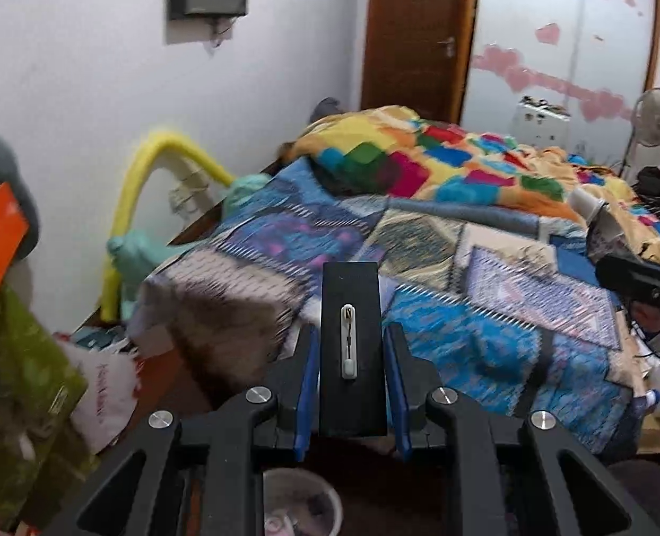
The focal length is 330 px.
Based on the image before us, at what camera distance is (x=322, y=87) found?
2.116m

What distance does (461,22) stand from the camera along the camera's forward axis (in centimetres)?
168.5

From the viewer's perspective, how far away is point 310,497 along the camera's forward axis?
0.570 meters

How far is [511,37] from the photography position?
1.481 metres

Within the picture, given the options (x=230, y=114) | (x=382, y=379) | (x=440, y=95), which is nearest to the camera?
(x=382, y=379)

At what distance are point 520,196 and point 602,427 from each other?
0.550 m

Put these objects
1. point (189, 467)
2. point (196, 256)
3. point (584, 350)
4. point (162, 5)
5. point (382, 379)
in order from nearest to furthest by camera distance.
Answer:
point (189, 467), point (382, 379), point (584, 350), point (196, 256), point (162, 5)

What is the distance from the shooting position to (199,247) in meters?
0.527

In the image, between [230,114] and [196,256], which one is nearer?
[196,256]

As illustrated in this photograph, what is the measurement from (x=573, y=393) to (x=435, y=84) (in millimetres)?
2730

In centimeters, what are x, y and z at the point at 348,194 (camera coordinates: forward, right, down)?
(87.3, 4.9, -20.1)

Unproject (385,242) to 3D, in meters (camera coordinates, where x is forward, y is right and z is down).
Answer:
(0.593, 0.103, -0.047)

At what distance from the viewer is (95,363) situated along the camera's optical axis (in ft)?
2.024

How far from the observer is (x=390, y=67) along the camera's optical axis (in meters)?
2.424

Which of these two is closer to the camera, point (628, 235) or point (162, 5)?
point (628, 235)

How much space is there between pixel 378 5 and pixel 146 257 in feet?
8.885

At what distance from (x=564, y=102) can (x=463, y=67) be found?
762 mm

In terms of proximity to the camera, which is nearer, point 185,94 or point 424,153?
point 424,153

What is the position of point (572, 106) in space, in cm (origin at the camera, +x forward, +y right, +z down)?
(157.4, 165.2, -110.3)

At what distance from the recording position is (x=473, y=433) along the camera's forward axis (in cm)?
6.1

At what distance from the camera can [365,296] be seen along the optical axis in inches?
4.94

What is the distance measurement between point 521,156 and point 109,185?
1.508 meters

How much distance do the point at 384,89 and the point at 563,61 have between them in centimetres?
158.6
